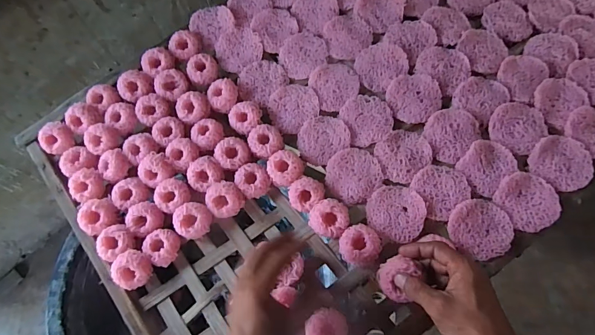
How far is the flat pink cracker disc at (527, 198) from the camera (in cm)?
48.2
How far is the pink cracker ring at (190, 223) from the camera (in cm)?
51.7
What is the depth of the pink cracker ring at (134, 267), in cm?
49.5
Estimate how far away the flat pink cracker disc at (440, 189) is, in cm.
49.8
